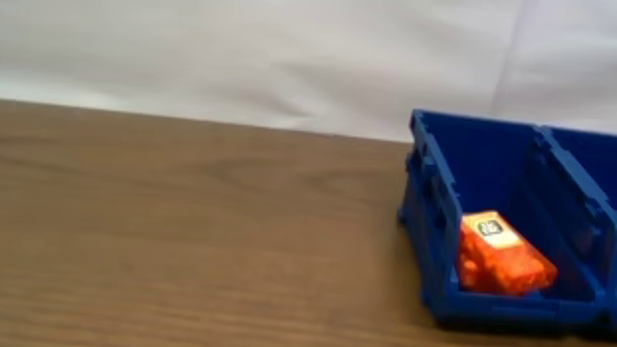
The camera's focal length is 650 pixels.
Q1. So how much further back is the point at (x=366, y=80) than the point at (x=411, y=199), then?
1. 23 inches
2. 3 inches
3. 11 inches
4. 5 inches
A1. 4

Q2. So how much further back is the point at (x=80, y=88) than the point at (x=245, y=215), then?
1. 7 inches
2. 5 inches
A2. 2

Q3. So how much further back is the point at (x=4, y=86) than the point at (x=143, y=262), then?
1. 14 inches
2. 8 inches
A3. 2

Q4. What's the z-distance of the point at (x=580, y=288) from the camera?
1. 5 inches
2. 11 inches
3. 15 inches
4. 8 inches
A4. 3

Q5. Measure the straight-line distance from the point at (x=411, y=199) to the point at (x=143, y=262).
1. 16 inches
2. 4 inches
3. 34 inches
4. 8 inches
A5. 4

